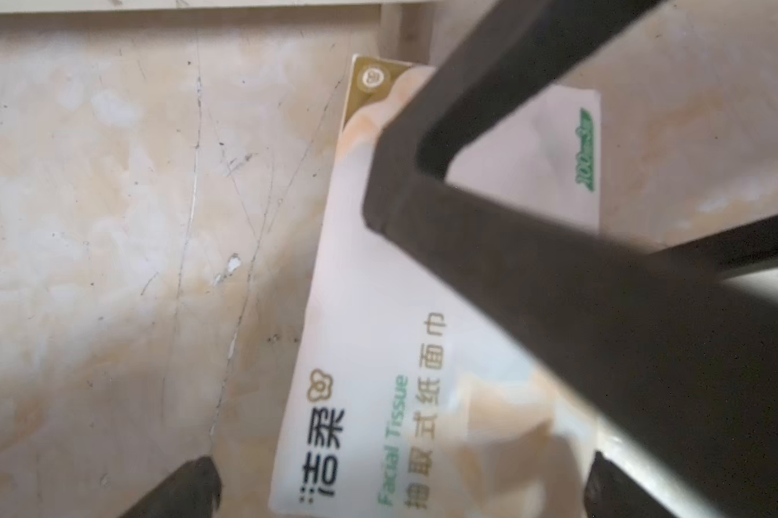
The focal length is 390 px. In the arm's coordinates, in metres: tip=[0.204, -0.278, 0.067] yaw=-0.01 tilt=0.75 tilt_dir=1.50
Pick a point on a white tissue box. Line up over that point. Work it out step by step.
White tissue box: pixel (374, 398)
Spot straight below the gripper: (393, 477)
Gap right in the picture ≈ -0.004 m
Gap up in the picture ≈ 0.018 m
Picture right, in the arm's axes = (cos(yaw), sin(yaw)) = (cos(-0.01), sin(-0.01)) = (1.000, -0.010)
Picture up, in the arm's axes = (-sin(yaw), cos(yaw)) = (0.010, 1.000)
Move = gap right × picture right + gap up × picture up = -0.004 × (1.000, -0.010) + 0.018 × (0.010, 1.000) = (-0.004, 0.018) m
Goal = tip + move = (0.204, -0.278) + (-0.004, 0.018) = (0.200, -0.260) m
Distance to move = √((-0.004)² + 0.018²) = 0.018 m
Lined up before moving (within 0.02 m)? 0.018 < 0.02, so yes
